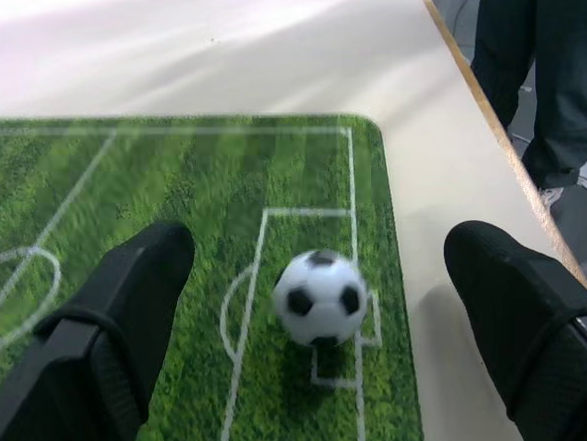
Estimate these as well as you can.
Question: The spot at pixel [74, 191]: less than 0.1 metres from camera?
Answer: no

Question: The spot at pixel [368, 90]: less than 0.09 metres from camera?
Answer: no

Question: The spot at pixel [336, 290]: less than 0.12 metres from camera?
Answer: yes

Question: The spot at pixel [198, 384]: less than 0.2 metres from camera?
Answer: yes

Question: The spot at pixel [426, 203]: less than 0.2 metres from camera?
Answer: yes

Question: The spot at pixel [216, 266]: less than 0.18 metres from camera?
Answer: yes

